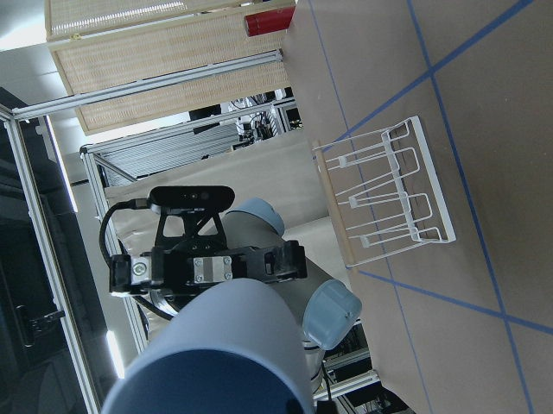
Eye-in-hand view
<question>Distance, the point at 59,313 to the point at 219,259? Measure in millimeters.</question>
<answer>~1112 millimeters.</answer>
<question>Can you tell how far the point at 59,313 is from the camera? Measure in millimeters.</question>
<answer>~1198 millimeters.</answer>
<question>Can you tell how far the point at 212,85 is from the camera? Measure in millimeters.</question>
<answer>~1867 millimeters.</answer>
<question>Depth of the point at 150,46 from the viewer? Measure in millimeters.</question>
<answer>~1740 millimeters.</answer>
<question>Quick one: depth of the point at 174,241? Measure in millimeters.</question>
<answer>~405 millimeters.</answer>
